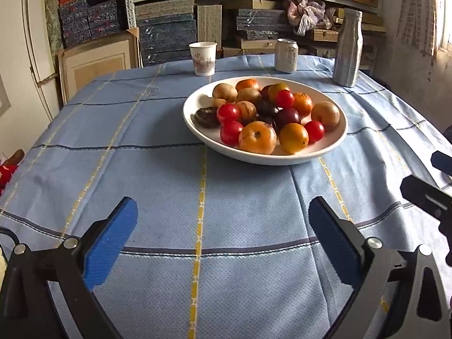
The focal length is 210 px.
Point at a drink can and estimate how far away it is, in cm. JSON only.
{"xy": [286, 55], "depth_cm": 51.3}
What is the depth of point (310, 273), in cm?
14.5
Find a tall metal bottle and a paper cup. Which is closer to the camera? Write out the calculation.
Tall metal bottle: at (348, 47), depth ≈ 42.6 cm
Paper cup: at (203, 58), depth ≈ 50.6 cm
Compare the depths: 42.6 < 50.6
Closer to the camera: tall metal bottle
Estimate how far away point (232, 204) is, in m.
0.215
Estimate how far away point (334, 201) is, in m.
0.207
